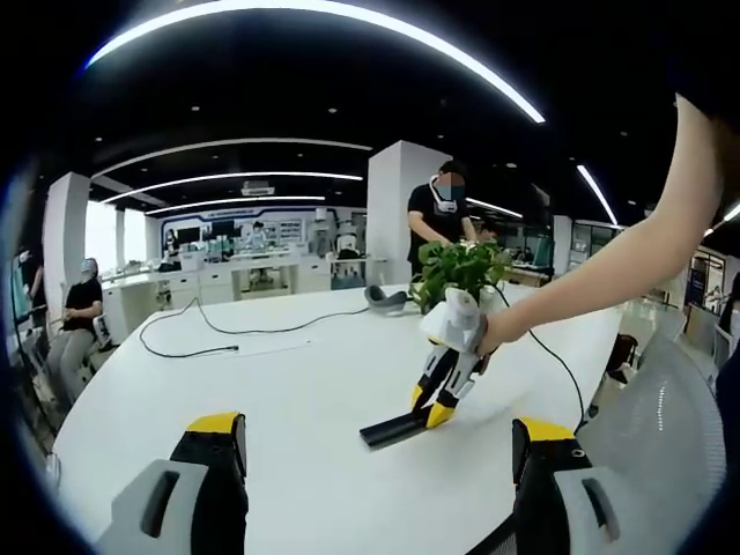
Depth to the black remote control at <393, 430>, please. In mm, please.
314
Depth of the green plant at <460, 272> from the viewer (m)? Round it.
0.76
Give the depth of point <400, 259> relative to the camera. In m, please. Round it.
3.17
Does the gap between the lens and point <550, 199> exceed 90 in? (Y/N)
N
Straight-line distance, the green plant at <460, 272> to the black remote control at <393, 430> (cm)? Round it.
58
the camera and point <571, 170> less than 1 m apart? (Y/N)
N
